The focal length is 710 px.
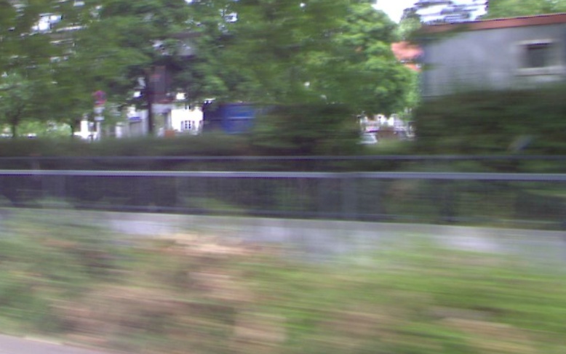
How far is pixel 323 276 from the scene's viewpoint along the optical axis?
1051 centimetres

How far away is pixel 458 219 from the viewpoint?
36.5ft

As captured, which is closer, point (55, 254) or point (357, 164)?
point (55, 254)

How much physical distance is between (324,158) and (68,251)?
7929 mm

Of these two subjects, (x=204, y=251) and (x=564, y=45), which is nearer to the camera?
(x=204, y=251)

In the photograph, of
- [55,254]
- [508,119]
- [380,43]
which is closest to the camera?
[55,254]

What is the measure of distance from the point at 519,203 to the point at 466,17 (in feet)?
13.0

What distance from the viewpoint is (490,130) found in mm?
10876

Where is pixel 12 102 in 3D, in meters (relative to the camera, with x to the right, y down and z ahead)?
(-13.35, -3.51, 33.65)

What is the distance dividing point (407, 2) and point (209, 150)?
4.02 m

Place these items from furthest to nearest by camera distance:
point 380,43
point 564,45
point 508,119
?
point 380,43 > point 564,45 > point 508,119

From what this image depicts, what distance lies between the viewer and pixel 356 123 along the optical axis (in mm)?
11068

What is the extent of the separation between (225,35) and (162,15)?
440cm

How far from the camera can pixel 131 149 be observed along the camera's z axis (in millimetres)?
13065

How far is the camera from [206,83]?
27939 mm

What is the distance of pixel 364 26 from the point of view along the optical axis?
48.6 metres

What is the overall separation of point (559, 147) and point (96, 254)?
23.4 ft

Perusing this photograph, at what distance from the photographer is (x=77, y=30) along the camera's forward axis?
12.1m

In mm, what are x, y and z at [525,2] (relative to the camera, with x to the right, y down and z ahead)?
(7479, -5373, 24625)

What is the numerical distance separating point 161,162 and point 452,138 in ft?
15.2

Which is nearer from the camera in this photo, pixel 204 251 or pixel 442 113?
pixel 204 251

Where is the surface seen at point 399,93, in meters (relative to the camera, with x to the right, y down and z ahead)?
(7.50, -5.46, 50.36)

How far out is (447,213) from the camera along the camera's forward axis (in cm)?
1065
